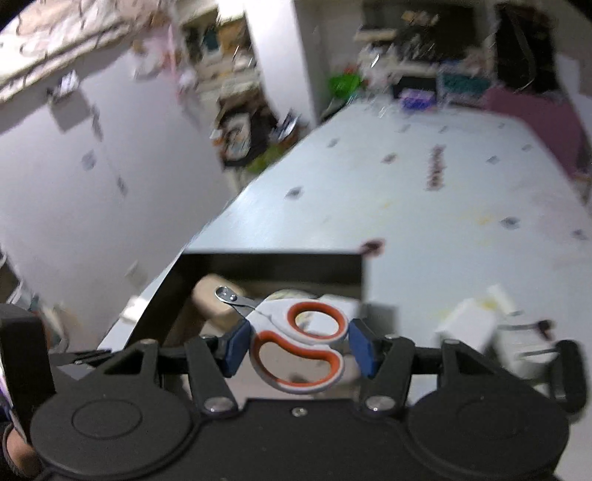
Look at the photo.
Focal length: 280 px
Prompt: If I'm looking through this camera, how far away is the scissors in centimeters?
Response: 12.5

